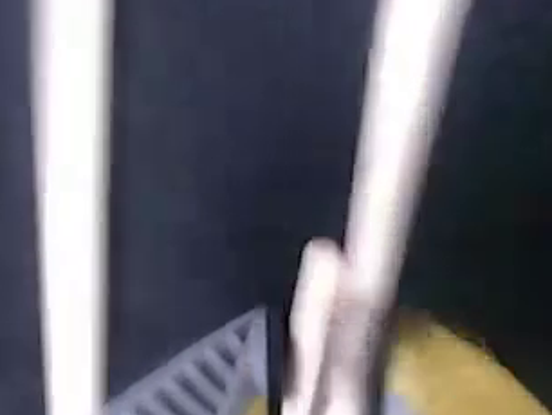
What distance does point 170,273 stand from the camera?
11.8 centimetres

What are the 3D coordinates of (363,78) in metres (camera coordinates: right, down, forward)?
(0.011, -0.016, 0.101)

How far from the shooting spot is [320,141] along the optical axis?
10.6cm

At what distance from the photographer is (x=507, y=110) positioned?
0.335ft

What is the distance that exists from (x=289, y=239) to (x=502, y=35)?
0.040 meters

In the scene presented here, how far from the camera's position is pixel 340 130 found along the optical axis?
0.346ft

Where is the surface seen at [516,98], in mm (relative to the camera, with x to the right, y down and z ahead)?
(30, -14, 101)

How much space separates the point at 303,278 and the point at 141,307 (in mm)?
24

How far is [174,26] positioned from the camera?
0.325 feet

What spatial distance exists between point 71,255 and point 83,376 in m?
0.022

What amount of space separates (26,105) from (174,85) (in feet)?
0.061

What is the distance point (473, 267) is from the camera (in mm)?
115

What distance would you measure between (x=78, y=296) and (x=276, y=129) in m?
0.039

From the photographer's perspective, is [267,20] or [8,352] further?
[8,352]

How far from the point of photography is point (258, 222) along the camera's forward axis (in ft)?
0.372

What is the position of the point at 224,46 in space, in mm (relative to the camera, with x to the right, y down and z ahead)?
(-6, -20, 100)

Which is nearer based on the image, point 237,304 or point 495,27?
point 495,27

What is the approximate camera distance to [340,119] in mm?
105

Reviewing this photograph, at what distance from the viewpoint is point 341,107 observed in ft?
0.340
